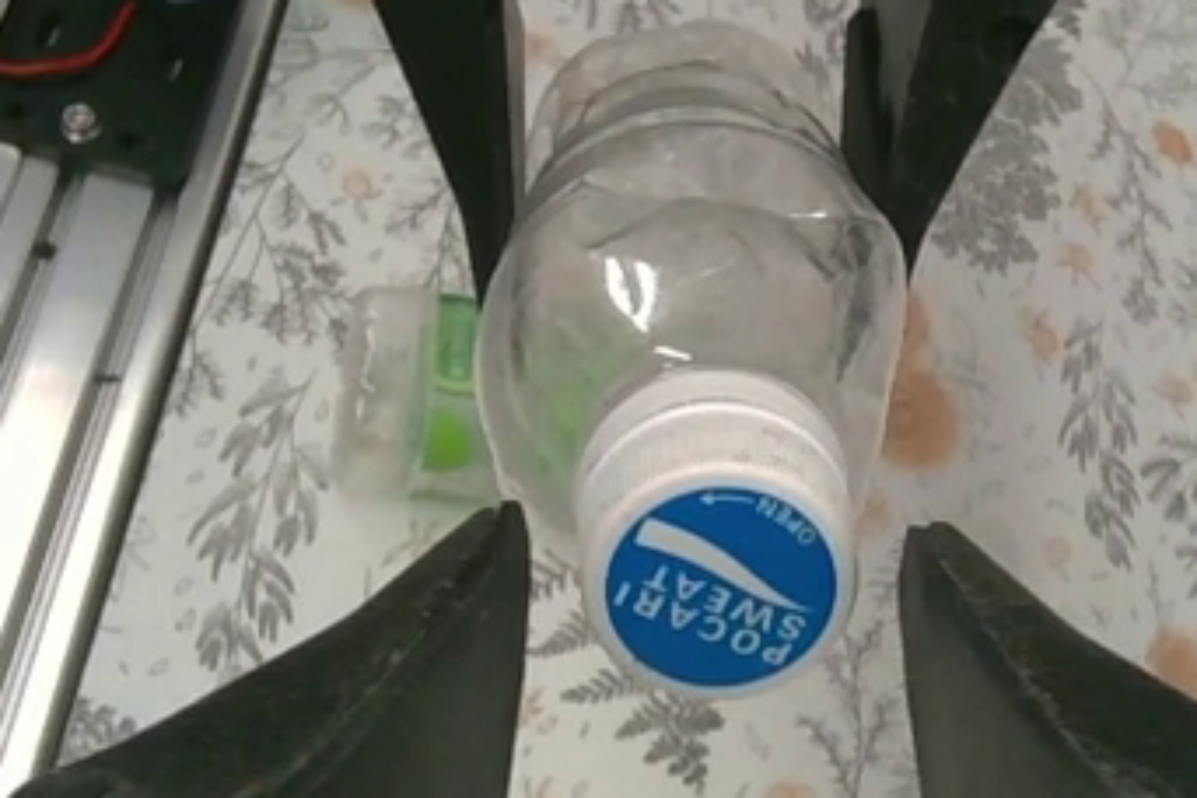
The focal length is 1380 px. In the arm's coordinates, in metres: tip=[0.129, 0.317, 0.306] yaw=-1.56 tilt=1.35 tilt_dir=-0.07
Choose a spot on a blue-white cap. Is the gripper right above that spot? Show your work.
Blue-white cap: pixel (715, 558)
Going straight down, the gripper lands at: (711, 552)
Offset right in the picture ≈ -0.002 m
Offset up in the picture ≈ -0.004 m
Picture right, in the arm's axes = (cos(yaw), sin(yaw)) = (cos(-1.56), sin(-1.56)) = (0.011, -1.000)
Picture up, in the arm's axes = (-sin(yaw), cos(yaw)) = (1.000, 0.011)
Move = offset right × picture right + offset up × picture up = -0.002 × (0.011, -1.000) + (-0.004) × (1.000, 0.011) = (-0.004, 0.002) m
New position = tip + move = (0.129, 0.317) + (-0.004, 0.002) = (0.125, 0.319) m
Length of the move = √((-0.004)² + 0.002²) = 0.004 m
Lined up (within 0.02 m)? 0.004 < 0.02, so yes
